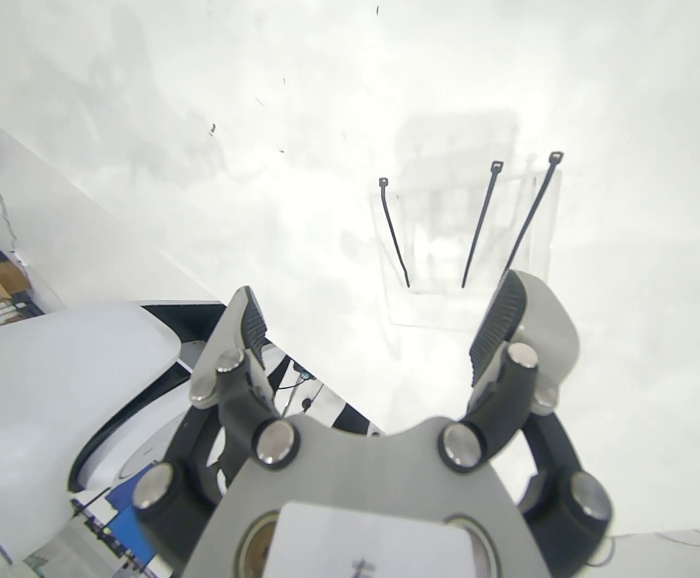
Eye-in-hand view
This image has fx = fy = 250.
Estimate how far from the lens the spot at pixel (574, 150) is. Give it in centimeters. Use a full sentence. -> The depth of the spot at pixel (574, 150) is 13.4 centimeters.
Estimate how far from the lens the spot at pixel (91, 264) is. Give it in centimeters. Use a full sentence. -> The depth of the spot at pixel (91, 264) is 222.2 centimeters.
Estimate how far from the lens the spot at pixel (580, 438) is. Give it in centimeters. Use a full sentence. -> The depth of the spot at pixel (580, 438) is 19.8 centimeters.
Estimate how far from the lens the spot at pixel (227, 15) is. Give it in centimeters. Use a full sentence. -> The depth of the spot at pixel (227, 15) is 17.7 centimeters.
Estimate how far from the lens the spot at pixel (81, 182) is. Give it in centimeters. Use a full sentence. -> The depth of the spot at pixel (81, 182) is 34.2 centimeters.
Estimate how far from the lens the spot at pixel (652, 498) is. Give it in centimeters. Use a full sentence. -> The depth of the spot at pixel (652, 498) is 19.4 centimeters.
